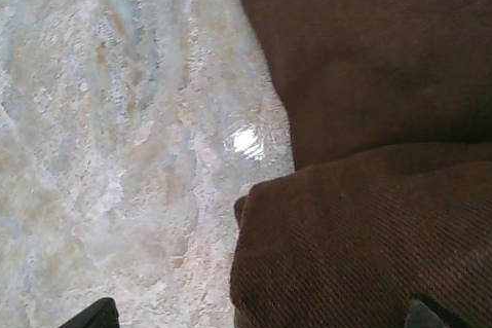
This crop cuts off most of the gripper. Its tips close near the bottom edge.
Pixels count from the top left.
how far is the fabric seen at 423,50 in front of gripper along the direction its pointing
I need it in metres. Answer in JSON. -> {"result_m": 0.111}
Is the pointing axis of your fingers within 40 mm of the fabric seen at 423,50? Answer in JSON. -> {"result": false}
